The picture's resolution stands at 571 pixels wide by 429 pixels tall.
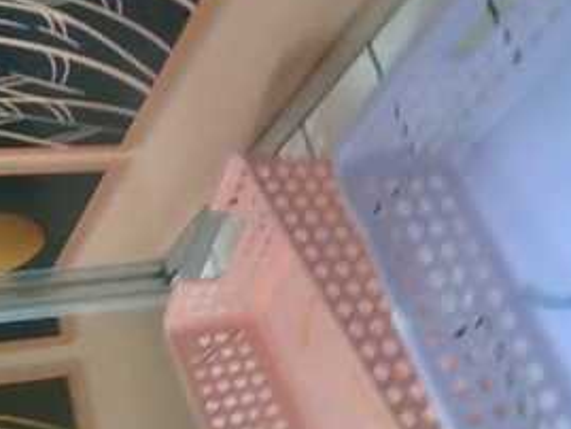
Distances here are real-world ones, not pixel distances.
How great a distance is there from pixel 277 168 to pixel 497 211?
153 millimetres

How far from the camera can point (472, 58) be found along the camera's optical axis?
436mm

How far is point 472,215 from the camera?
499 mm

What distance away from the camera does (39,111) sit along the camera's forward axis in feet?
1.997

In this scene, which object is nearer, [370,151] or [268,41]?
[370,151]

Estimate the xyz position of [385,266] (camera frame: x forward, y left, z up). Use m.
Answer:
(0.457, -0.051, -0.027)

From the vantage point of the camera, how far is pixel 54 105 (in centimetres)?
60.6

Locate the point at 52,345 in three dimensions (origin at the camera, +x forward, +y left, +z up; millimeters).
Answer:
(888, 253, -142)

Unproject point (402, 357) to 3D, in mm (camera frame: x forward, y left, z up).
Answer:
(496, -64, -81)

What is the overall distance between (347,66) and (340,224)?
0.124 metres

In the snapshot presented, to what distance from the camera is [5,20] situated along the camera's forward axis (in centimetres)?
50.3

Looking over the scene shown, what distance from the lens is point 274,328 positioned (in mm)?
705

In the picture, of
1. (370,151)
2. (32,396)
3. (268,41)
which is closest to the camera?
(370,151)

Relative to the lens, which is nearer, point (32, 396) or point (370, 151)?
point (370, 151)

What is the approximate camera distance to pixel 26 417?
2.764ft

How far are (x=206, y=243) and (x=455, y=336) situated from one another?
240 mm

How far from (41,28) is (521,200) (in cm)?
30.7

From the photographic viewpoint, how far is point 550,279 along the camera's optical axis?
46.6cm

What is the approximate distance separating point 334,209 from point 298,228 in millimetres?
40

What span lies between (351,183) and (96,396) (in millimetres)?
518

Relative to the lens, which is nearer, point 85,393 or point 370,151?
point 370,151

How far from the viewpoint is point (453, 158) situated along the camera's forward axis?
1.673 feet

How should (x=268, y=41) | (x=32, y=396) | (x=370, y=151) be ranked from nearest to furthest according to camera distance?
(x=370, y=151) → (x=268, y=41) → (x=32, y=396)
